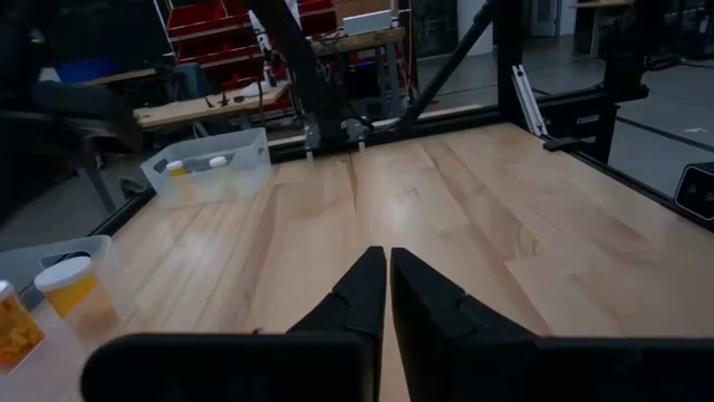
- What's the sideways direction that gets the gripper clear of the white cap near (60, 275)?
a: right b: left
- a: right
- In this photo, is the gripper on the right or the left side of the bottle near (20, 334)?
a: right b: left
- a: right
